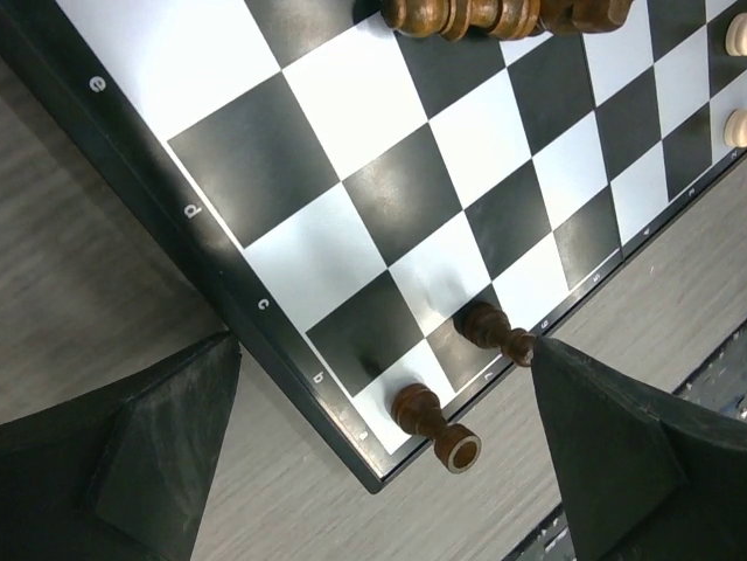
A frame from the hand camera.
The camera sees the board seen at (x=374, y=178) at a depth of 14.9 centimeters.
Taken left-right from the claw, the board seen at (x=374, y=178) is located 0.2 centimeters left.
